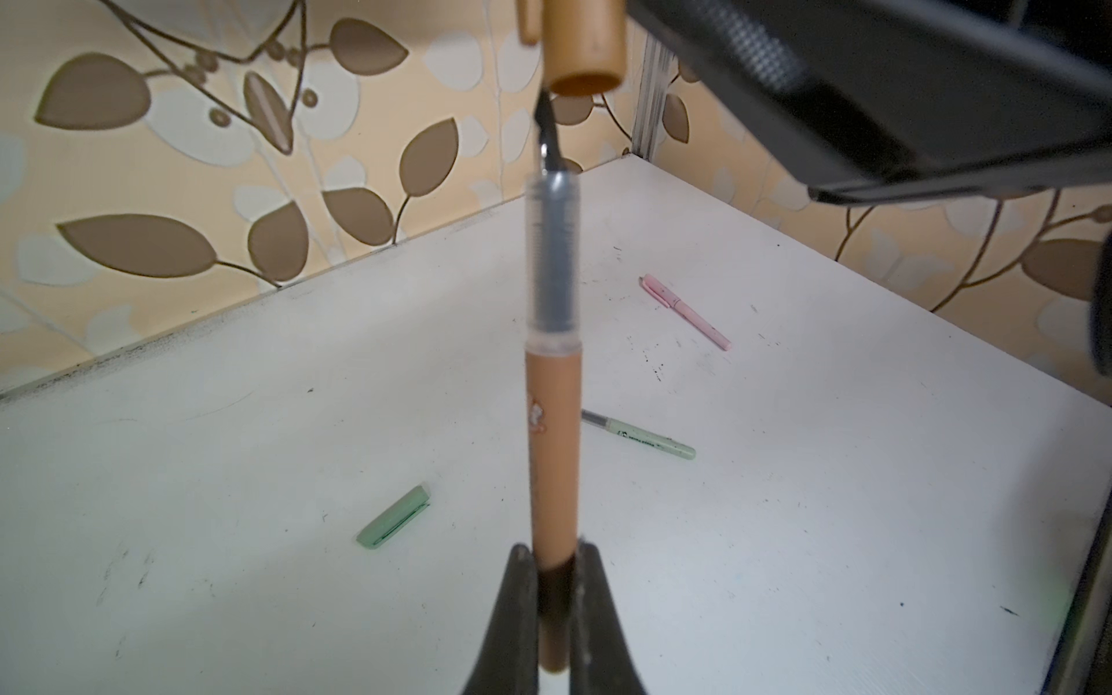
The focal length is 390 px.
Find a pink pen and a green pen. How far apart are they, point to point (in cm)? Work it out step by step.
Pink pen: pixel (650, 283), depth ~ 50.2 cm
Green pen: pixel (619, 428), depth ~ 37.0 cm
Difference across the image ~ 16.1 cm
Depth difference = 50.2 - 37.0 = 13.2 cm
Straight-line distance = sqrt(difference across the image**2 + depth difference**2) = sqrt(16.1**2 + 13.2**2) = 20.8 cm
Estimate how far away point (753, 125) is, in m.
0.078
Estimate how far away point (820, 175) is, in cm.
7.9
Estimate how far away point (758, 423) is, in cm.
37.7
